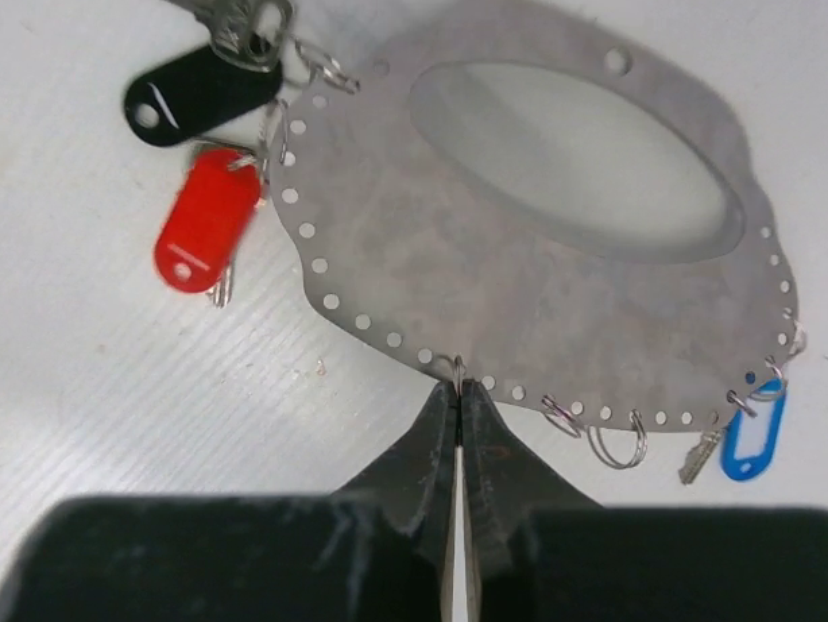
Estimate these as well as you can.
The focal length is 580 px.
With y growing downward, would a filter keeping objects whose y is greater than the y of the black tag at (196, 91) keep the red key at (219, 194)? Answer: Yes
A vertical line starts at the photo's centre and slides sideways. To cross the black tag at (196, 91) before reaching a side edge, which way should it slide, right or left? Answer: Left
